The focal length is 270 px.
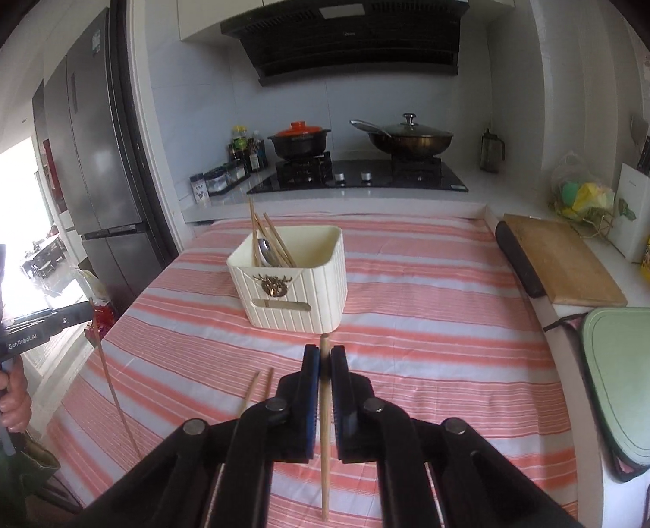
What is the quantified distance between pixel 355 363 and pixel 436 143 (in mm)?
763

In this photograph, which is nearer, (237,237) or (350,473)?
(350,473)

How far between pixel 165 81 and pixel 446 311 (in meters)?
1.130

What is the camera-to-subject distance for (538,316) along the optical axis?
0.336 meters

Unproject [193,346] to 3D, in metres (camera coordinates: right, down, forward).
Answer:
(-0.227, 0.139, 0.401)

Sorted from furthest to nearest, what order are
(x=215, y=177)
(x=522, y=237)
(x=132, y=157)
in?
(x=215, y=177), (x=132, y=157), (x=522, y=237)

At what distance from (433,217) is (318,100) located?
2.708 feet

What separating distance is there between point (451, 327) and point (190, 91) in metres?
1.195

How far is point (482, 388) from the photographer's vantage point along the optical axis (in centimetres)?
27.7

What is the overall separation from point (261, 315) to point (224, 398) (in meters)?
0.145

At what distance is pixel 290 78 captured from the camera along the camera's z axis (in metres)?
0.975

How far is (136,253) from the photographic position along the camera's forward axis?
1.007m

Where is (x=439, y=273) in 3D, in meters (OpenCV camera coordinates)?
(0.225, 0.017, 0.486)

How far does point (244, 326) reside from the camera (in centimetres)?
43.5

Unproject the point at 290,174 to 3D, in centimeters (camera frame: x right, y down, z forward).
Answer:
(-13.0, -34.8, 97.8)

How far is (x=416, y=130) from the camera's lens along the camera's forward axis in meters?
0.788

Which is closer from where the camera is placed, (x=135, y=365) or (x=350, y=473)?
(x=350, y=473)

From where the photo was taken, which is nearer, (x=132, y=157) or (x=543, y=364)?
(x=543, y=364)

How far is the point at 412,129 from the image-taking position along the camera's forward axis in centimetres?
80.2

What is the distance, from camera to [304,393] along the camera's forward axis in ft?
0.257

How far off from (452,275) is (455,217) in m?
0.287

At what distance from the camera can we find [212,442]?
2.45 inches

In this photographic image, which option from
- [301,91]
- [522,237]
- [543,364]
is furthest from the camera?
[301,91]
